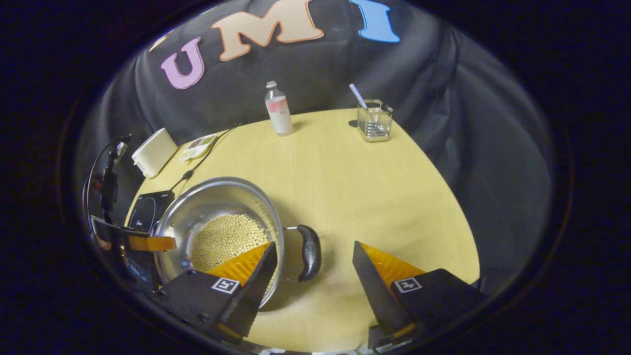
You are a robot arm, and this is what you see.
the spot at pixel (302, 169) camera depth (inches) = 13.3
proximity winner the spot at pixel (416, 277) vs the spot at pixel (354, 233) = spot at pixel (416, 277)
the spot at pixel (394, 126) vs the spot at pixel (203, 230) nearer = spot at pixel (203, 230)
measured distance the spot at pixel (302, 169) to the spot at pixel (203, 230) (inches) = 10.1
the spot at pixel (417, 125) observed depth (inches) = 23.8
